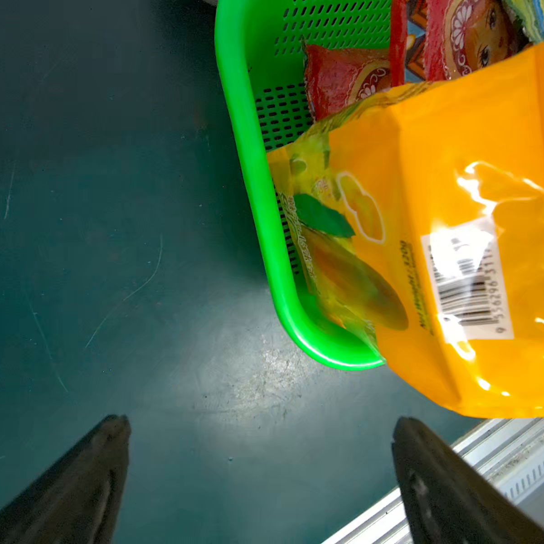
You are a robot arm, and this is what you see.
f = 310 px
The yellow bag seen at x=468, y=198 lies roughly 9.8 centimetres from the fingertips.
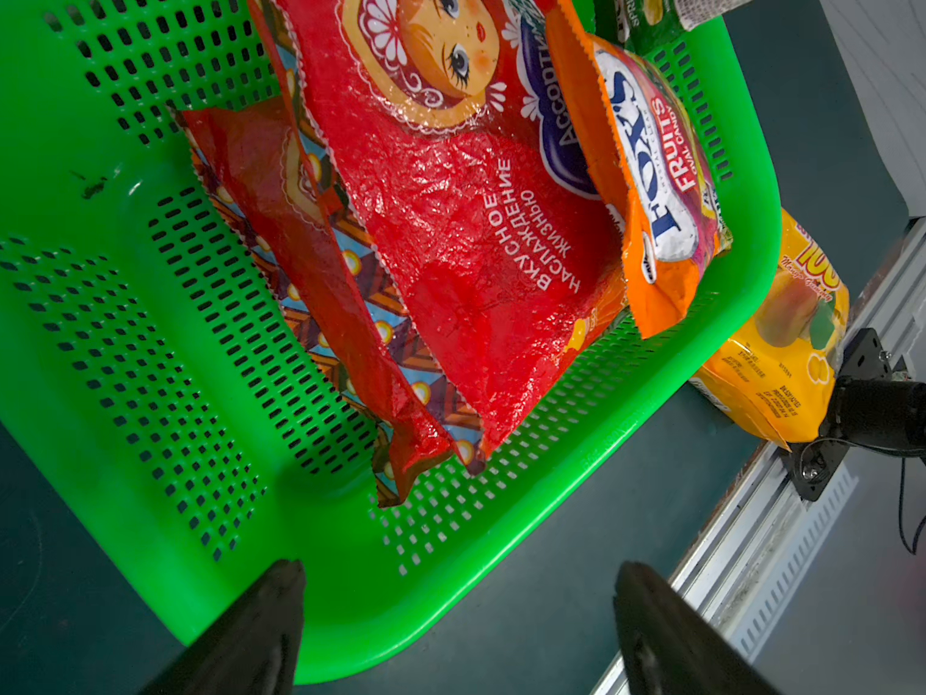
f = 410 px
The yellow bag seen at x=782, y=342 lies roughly 32.3 centimetres from the fingertips.
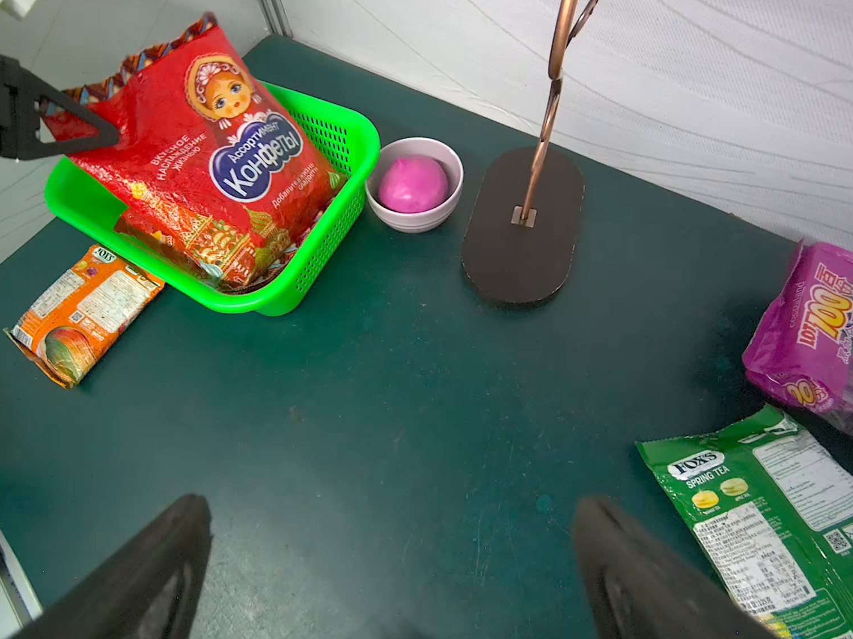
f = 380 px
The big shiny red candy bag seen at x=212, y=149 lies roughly 41.3 centimetres from the fingertips.
